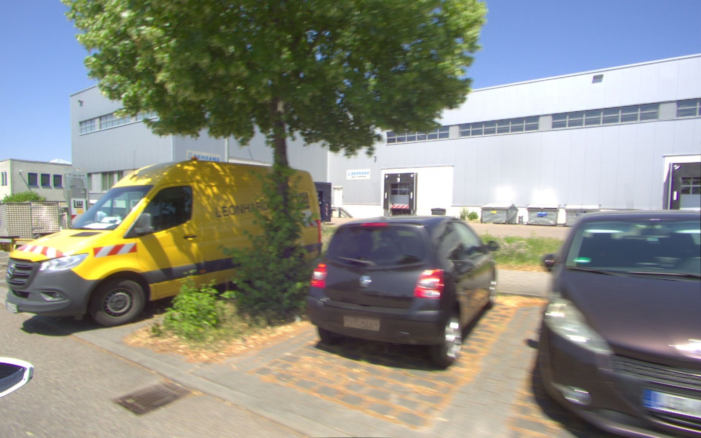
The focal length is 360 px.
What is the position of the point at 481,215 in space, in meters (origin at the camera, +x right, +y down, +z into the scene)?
(11.50, -0.83, 31.59)

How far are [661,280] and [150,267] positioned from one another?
248 inches

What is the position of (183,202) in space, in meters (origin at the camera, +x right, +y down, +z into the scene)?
(-3.13, -0.42, 6.67)

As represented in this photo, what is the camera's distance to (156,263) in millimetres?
5805

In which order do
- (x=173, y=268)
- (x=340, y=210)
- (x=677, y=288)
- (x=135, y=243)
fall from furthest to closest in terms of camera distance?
(x=340, y=210)
(x=173, y=268)
(x=135, y=243)
(x=677, y=288)

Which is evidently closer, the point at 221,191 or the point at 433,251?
the point at 433,251

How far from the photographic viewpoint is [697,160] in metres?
23.7

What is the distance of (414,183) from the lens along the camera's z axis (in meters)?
34.4

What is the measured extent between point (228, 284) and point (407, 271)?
18.9ft

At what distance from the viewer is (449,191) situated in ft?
109

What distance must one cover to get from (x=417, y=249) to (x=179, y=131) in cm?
389

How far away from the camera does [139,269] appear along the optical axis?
5549 mm

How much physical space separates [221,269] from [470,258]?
4.58 m

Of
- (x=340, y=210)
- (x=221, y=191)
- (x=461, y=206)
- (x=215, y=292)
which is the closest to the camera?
(x=221, y=191)

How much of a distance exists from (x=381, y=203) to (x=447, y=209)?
7.01m

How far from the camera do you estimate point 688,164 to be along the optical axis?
77.1 ft

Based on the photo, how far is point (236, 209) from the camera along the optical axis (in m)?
7.10

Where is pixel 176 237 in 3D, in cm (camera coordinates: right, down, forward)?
(-296, 19, 608)

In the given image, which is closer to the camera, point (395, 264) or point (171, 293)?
point (395, 264)

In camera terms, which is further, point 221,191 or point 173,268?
point 221,191

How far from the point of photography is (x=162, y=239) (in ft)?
19.3

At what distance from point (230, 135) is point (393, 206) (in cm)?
3203

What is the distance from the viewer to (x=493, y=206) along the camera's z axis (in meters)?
27.6
